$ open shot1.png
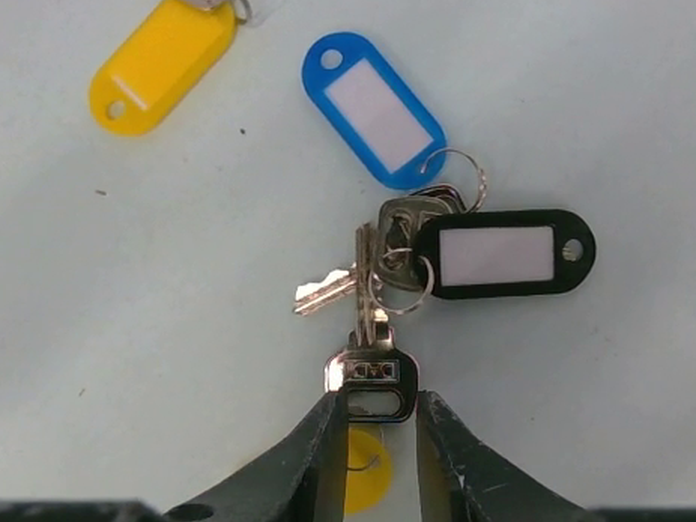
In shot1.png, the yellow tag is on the left.
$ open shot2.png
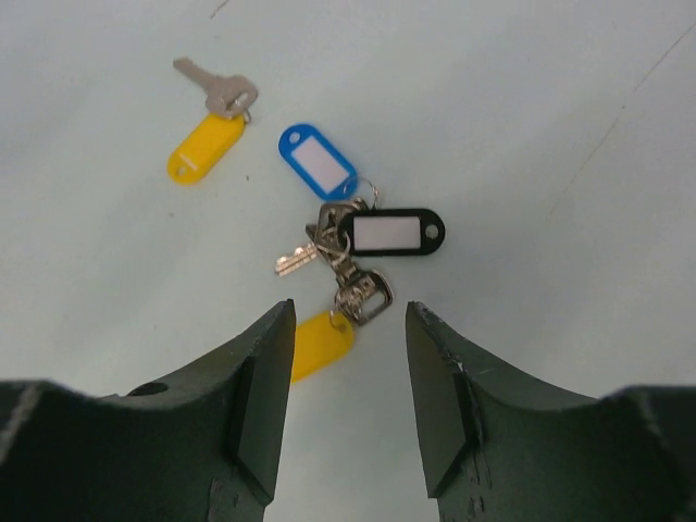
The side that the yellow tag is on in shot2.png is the left.
